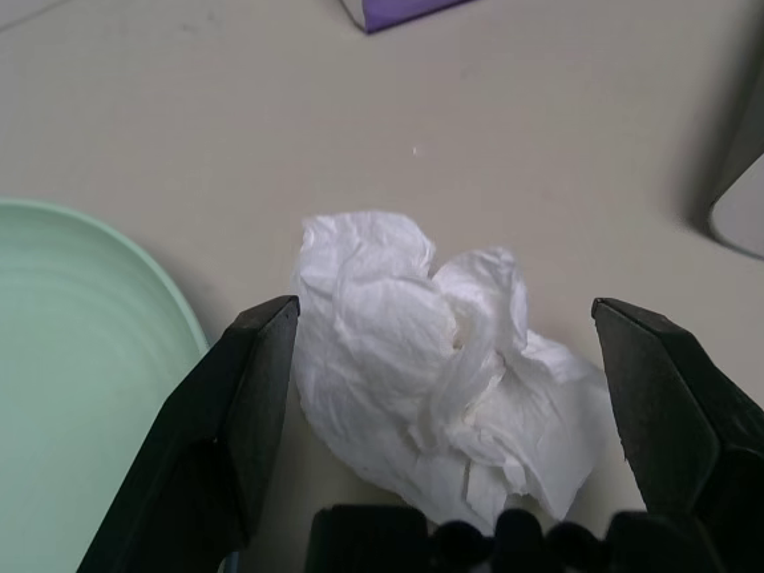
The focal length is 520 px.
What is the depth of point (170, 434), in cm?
7.3
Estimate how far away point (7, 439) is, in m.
0.146
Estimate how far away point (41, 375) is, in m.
0.154
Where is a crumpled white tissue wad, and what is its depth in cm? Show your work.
Position in the image: (436, 386)
Edges: (400, 496), (481, 251)
Apparent size = √((481 − 400)² + (496 − 251)²) = 258 px
Physical size ≈ 6.1 cm
Depth = focal length × physical size ÷ apparent size = 520 × 6.1 ÷ 258 = 12.3 cm
